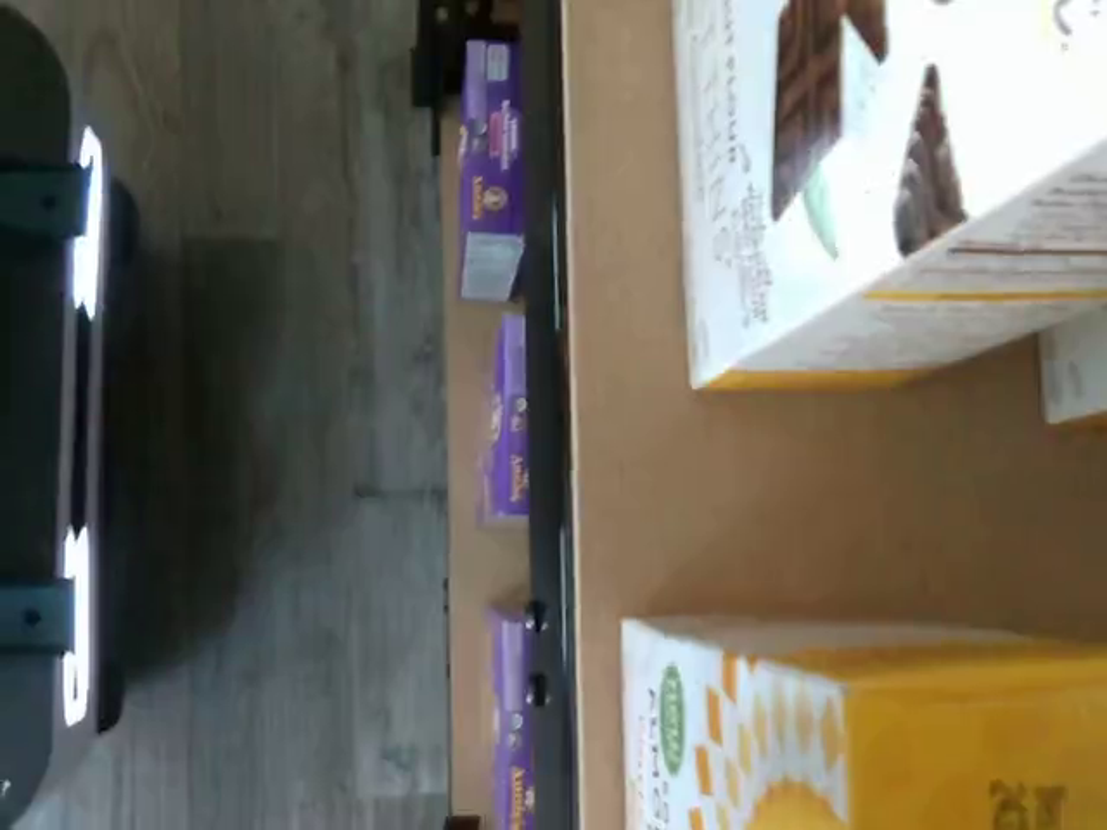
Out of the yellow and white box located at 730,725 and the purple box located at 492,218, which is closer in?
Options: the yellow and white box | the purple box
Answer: the yellow and white box
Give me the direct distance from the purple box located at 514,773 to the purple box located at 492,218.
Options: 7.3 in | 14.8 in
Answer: 14.8 in
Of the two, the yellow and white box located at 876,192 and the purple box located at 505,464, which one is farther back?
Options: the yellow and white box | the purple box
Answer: the purple box
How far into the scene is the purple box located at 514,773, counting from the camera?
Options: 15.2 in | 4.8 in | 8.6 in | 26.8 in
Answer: 26.8 in
